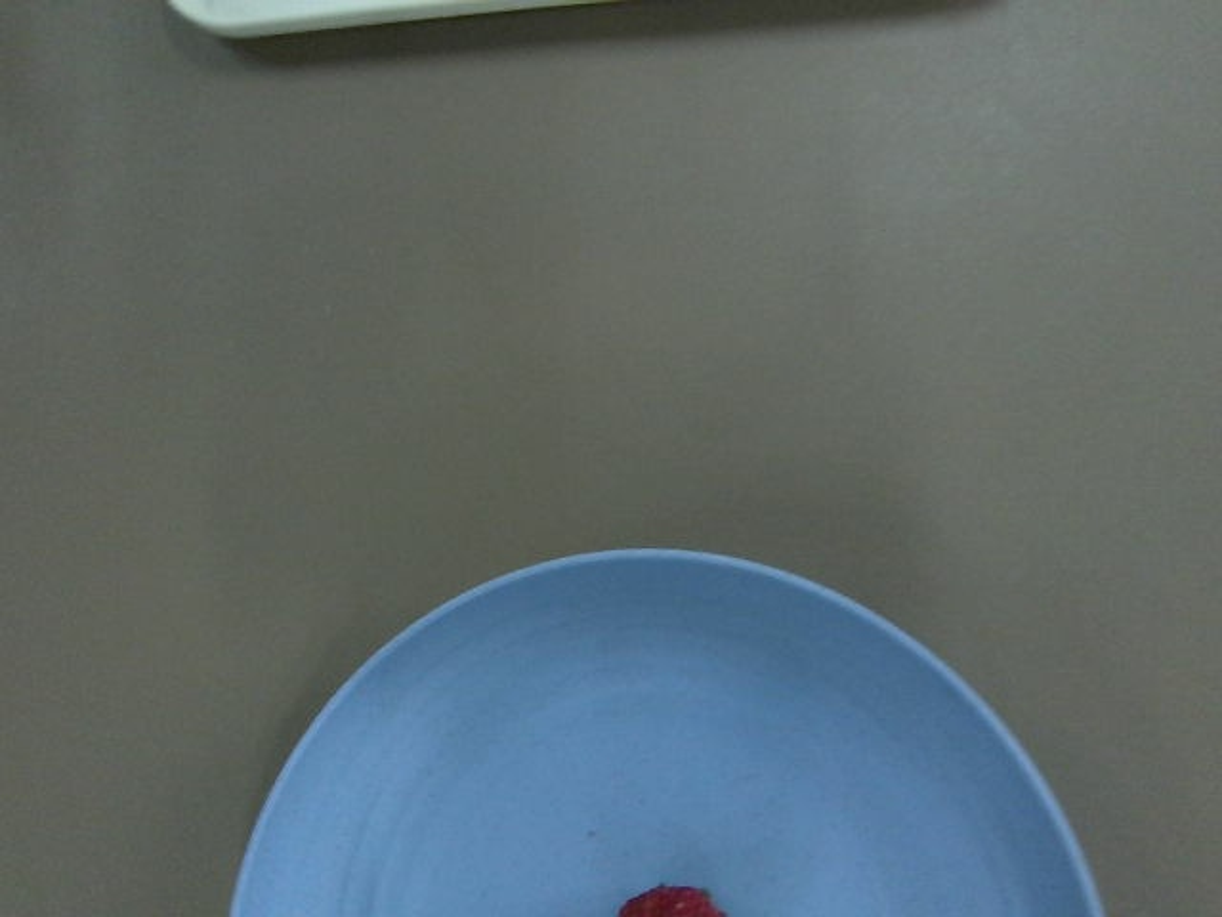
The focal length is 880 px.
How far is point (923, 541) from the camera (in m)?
0.27
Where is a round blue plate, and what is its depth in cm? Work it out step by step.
Pixel: (604, 726)
Edge pixels: (306, 733), (1007, 733)
Apparent size = 1007 − 306 = 701 px
Physical size ≈ 18.9 cm
Depth = focal length × physical size / apparent size = 880 × 18.9 / 701 = 23.7 cm
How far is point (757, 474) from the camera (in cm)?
27.5
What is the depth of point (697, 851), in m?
0.26
